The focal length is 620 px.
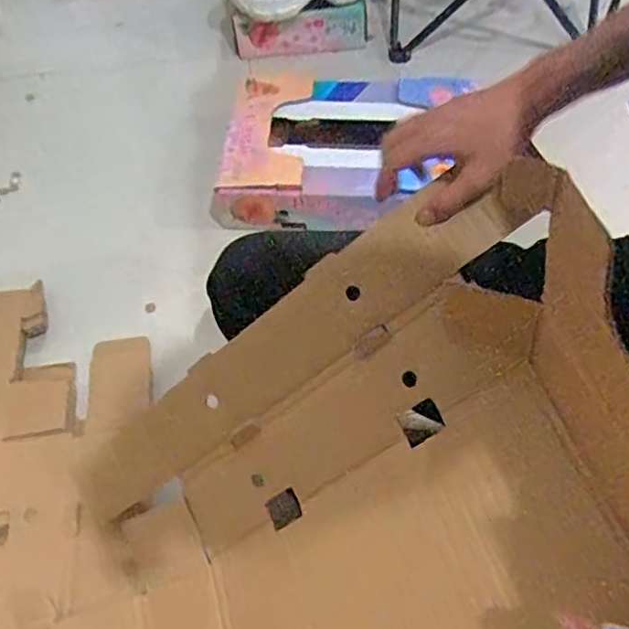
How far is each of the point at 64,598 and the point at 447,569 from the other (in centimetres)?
43.3

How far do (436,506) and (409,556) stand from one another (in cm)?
5.2

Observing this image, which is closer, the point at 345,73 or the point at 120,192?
the point at 120,192

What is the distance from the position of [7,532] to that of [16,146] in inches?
25.44

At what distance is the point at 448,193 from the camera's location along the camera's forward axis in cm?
54.0

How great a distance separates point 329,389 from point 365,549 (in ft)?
0.500

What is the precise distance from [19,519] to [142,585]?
0.181 metres

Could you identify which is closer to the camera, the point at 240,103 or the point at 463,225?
the point at 463,225

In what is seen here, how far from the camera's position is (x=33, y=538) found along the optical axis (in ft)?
2.373

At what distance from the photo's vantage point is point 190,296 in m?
0.921

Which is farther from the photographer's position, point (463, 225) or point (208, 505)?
point (208, 505)

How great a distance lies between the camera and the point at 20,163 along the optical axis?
1.074 m

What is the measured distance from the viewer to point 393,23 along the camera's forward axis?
47.58 inches

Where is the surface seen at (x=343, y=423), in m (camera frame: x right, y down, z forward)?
(0.028, 0.106, 0.595)

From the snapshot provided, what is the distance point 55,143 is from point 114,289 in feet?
1.113

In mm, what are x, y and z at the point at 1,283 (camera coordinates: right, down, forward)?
(-483, -47, 977)

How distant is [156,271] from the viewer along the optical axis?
937mm

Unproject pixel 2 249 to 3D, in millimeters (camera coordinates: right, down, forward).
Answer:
(-499, -104, 1015)

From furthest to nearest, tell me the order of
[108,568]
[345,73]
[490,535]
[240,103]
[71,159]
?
[345,73]
[71,159]
[240,103]
[108,568]
[490,535]

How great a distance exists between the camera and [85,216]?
1078 mm

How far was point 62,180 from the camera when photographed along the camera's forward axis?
42.37 inches

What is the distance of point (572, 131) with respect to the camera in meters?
0.497

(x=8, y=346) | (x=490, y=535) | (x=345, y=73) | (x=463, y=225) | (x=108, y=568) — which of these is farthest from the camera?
(x=345, y=73)
